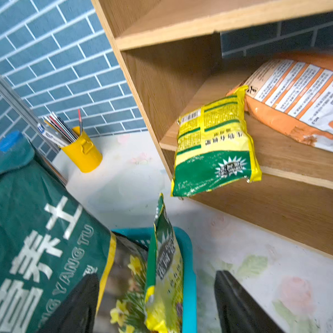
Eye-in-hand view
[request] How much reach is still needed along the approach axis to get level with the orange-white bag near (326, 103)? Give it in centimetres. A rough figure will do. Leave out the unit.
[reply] 16
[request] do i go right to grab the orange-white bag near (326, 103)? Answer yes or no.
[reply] yes
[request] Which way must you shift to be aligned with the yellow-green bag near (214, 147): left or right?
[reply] right
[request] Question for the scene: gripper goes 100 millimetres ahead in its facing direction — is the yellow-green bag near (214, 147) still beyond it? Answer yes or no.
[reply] yes
